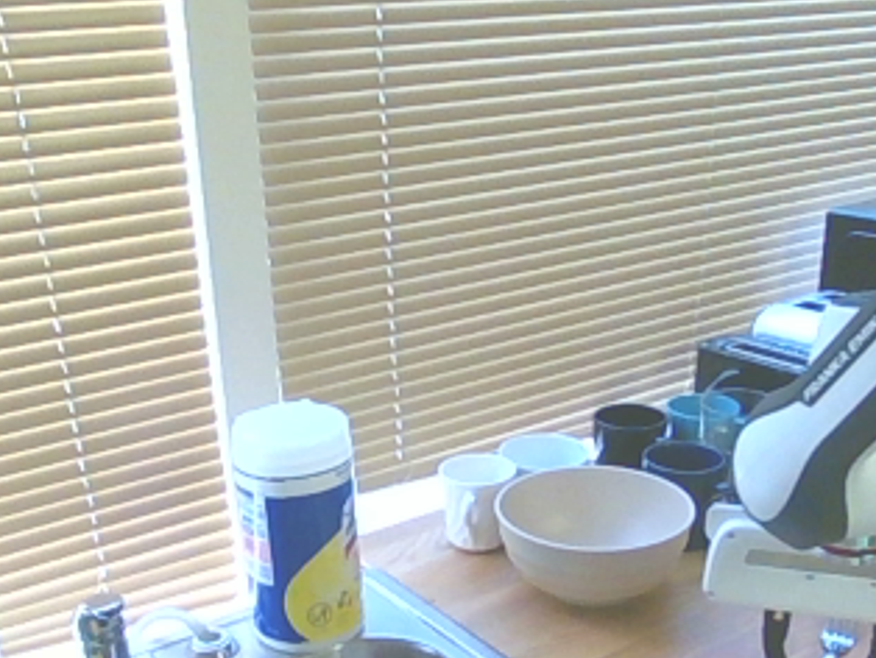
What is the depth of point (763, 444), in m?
0.676
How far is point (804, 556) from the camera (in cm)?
83.6
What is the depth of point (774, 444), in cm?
66.7
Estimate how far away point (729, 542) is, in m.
0.849
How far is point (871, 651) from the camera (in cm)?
85.7
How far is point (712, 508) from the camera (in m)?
0.857
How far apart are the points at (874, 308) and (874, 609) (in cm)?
33.3
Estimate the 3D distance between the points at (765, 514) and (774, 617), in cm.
22.2
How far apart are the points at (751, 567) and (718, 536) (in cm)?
3.5
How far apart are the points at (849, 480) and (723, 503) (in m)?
0.212
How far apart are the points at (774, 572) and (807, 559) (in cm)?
2.7
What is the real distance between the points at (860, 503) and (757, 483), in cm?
5.9
